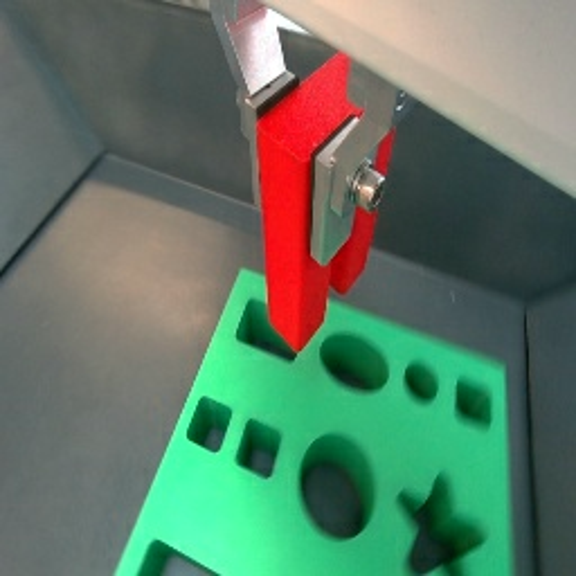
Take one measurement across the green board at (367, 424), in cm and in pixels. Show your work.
Actual size ≈ 24.0 cm
Edges: (178, 424), (505, 424)
Apparent size = 505 − 178 = 327 px
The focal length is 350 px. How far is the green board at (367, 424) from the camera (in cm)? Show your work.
Distance = focal length × actual size / apparent size = 350 × 24.0 / 327 = 25.7 cm
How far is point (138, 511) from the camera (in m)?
0.27
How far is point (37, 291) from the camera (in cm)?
36.8
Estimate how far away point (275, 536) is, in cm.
22.2
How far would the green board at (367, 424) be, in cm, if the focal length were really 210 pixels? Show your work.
Distance = focal length × actual size / apparent size = 210 × 24.0 / 327 = 15.4 cm
